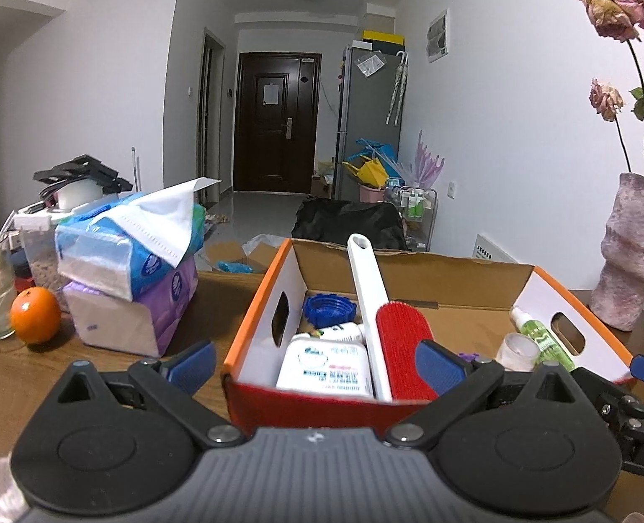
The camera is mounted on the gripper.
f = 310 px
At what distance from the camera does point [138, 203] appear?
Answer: Somewhere near 25.6 centimeters.
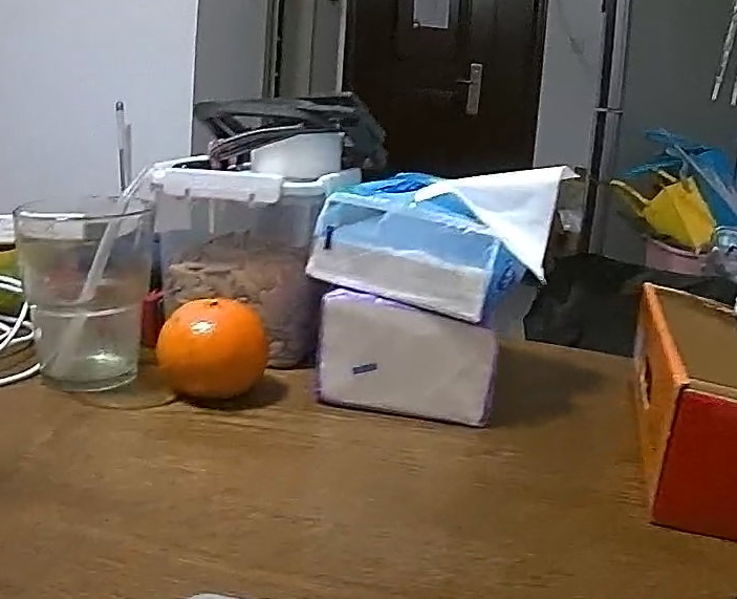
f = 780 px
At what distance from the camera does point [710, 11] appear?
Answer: Somewhere near 268.3 centimeters.
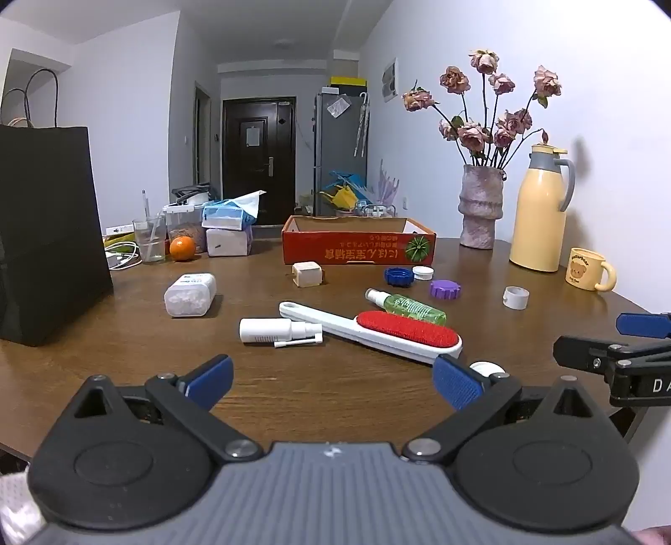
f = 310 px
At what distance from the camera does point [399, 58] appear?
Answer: Somewhere near 197.6 centimeters.
